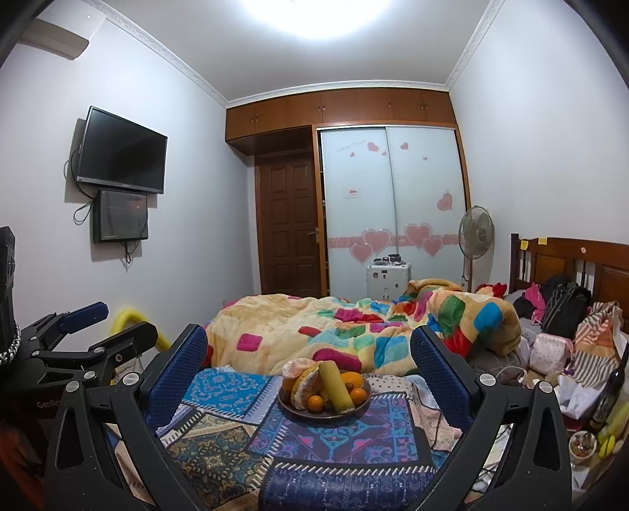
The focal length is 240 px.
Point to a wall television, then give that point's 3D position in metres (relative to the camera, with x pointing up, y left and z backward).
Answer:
(121, 151), at (0.640, 1.088, -1.005)

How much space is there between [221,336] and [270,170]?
2.593 metres

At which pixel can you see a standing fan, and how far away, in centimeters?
[476, 232], 157.0 centimeters

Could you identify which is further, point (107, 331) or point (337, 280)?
point (337, 280)

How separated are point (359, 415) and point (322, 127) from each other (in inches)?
96.99

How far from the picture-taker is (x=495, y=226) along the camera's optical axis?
5.141ft

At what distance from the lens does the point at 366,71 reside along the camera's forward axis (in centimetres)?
183.9

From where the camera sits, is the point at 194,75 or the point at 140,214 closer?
the point at 140,214

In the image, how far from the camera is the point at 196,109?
182.4 cm

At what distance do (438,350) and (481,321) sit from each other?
714 millimetres

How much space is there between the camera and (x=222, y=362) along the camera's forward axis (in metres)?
0.832

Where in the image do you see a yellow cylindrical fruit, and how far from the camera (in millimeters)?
[335, 383], 410 millimeters

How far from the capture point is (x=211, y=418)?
382 millimetres

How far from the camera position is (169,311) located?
62.03 inches

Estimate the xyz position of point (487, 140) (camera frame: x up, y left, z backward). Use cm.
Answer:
(100.4, -151.0, -143.2)

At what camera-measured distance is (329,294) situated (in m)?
2.418

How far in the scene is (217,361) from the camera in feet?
2.778

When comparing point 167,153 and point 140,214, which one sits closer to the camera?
point 140,214

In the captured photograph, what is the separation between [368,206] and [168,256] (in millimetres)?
1817

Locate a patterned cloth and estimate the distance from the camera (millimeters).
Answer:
[314, 436], 338 millimeters

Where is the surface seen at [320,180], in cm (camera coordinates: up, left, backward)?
(78.8, -12.5, -229.5)
